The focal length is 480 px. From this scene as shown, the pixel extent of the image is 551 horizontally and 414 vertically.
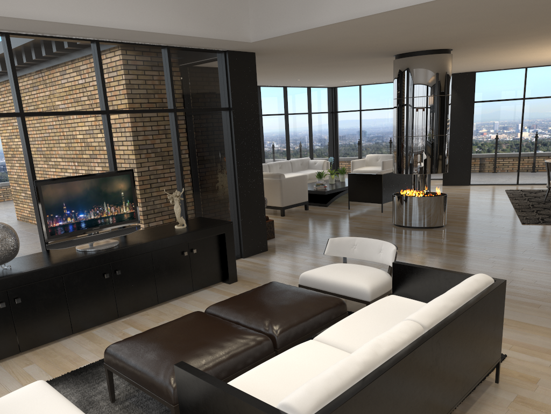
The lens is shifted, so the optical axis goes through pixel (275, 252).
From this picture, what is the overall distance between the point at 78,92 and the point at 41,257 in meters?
1.74

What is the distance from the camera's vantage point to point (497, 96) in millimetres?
11444

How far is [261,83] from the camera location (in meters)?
11.3

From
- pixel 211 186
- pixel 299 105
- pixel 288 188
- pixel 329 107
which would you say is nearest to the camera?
pixel 211 186

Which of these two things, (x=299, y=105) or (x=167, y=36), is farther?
(x=299, y=105)

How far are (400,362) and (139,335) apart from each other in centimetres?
185

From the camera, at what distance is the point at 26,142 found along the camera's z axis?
4502 millimetres

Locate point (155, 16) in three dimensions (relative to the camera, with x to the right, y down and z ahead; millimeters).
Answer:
(-1168, -2294, 4634)

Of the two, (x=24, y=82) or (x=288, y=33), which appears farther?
(x=288, y=33)

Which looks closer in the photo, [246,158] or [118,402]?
[118,402]

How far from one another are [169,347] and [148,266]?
204 cm

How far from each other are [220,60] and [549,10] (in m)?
3.68

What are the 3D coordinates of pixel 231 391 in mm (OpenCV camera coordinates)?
(-185, 577, 1983)

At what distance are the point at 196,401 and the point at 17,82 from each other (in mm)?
3737

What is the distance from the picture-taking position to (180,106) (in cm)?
573

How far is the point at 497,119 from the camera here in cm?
1157

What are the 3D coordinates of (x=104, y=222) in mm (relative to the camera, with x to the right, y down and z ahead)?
(-1698, -300, 4722)

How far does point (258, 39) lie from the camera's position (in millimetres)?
5453

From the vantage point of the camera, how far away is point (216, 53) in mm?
6001

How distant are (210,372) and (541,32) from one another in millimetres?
6127

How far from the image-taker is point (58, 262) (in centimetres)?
420

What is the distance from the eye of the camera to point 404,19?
4.73m

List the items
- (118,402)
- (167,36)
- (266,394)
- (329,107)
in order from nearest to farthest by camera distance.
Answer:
1. (266,394)
2. (118,402)
3. (167,36)
4. (329,107)
